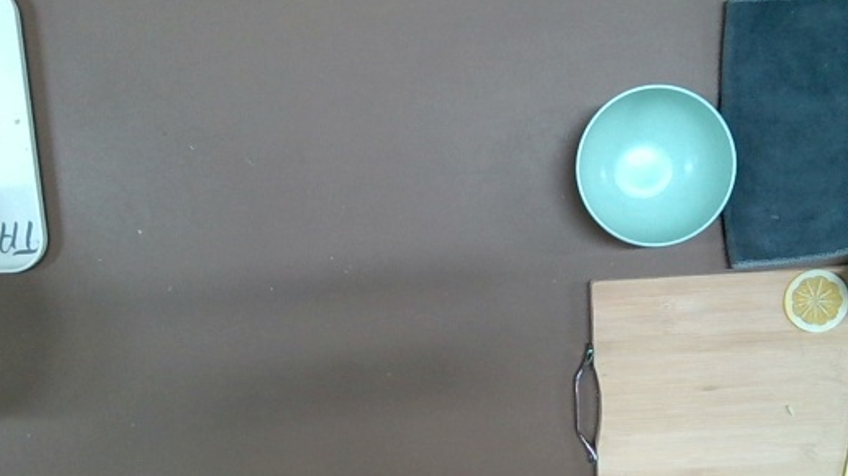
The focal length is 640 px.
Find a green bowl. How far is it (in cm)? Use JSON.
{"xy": [656, 150], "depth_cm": 56.5}
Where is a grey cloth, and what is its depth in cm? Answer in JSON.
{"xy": [791, 46], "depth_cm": 55.8}
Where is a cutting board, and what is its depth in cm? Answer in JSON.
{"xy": [725, 401], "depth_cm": 58.9}
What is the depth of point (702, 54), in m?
0.56
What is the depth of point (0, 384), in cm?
61.6
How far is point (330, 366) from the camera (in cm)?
60.6
